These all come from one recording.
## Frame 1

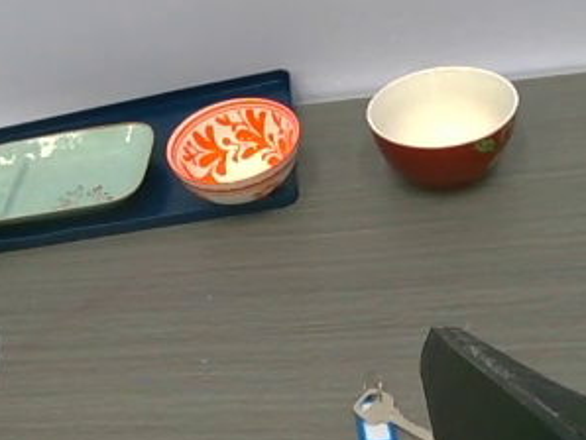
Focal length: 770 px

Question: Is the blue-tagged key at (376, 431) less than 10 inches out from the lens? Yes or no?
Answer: no

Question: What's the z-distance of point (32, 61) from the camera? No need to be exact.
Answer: 32 inches

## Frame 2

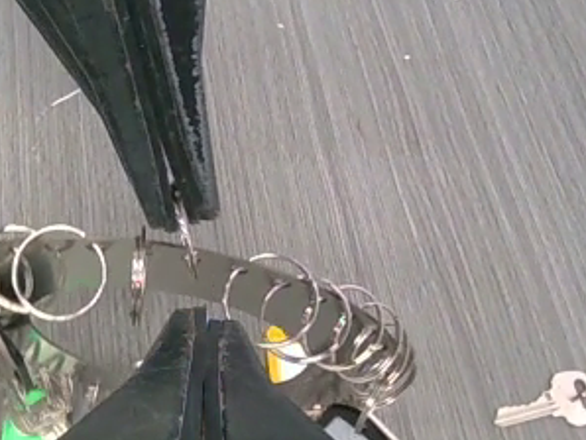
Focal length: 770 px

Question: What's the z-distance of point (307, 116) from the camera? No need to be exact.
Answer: 16 inches

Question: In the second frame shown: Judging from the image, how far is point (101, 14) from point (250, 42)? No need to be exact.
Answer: 12 inches

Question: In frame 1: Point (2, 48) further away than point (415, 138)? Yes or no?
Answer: yes

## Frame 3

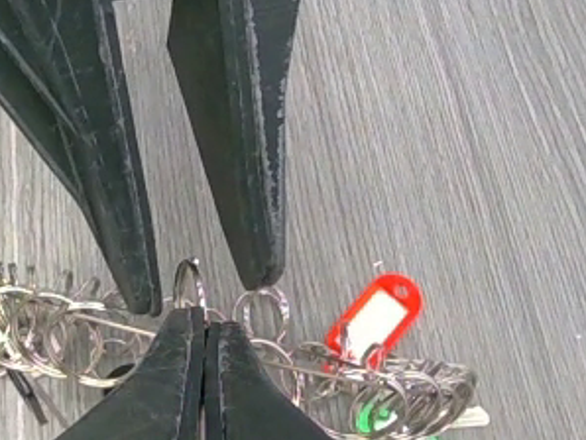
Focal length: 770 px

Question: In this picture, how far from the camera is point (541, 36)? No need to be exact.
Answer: 15 inches

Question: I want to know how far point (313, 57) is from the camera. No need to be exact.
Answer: 14 inches

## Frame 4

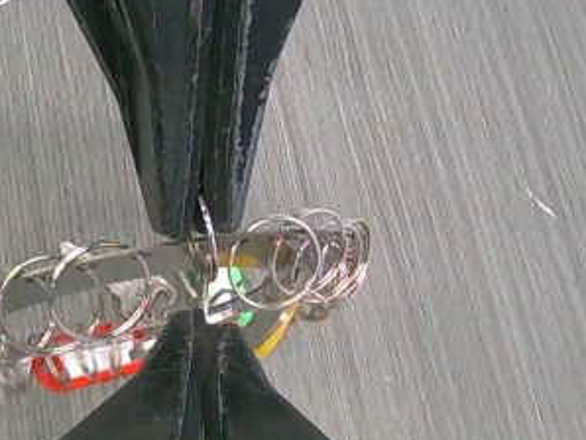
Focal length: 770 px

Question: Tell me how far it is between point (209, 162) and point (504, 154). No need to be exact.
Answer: 13 inches

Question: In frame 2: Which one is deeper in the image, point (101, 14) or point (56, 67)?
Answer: point (56, 67)

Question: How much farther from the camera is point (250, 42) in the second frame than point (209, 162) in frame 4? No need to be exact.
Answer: 11 inches

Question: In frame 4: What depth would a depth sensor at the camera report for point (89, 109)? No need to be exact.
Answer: 13 inches

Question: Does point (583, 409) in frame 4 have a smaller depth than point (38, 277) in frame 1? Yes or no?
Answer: yes

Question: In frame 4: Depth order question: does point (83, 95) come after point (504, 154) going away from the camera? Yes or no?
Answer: no

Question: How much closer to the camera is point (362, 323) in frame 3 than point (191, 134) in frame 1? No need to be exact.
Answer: 15 inches

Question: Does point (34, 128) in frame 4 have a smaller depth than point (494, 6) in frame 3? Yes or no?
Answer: yes

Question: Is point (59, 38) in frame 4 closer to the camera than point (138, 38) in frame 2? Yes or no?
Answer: no

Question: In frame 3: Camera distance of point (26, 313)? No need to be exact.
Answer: 11 inches

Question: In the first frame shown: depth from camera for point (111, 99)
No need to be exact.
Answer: 33 inches

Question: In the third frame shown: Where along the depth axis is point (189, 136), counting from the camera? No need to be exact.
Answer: 13 inches

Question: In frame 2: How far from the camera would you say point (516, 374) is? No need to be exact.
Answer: 14 inches

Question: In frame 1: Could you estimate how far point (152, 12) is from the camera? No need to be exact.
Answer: 30 inches

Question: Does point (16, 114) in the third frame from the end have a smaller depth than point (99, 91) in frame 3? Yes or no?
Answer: no

